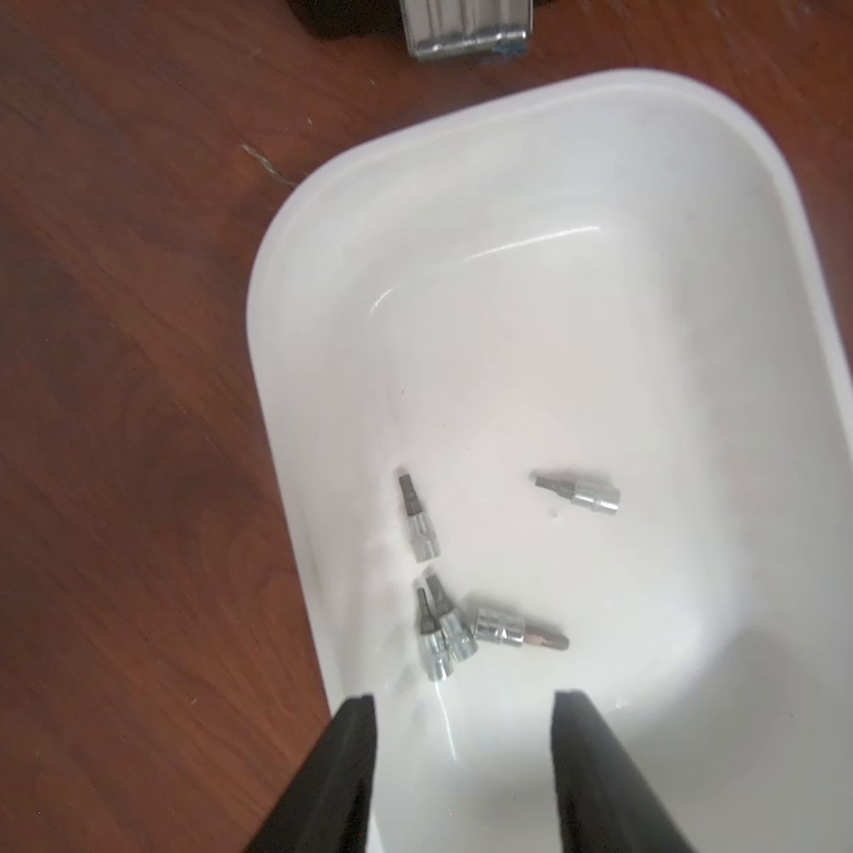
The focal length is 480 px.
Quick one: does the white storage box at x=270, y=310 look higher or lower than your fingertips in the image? higher
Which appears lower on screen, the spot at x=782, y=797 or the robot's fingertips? the spot at x=782, y=797
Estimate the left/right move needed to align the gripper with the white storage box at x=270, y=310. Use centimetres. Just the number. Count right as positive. -6.5
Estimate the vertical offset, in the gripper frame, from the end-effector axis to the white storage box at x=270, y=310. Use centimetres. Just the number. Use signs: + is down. -5.1
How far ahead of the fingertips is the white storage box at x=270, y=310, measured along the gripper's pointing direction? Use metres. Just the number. 0.094
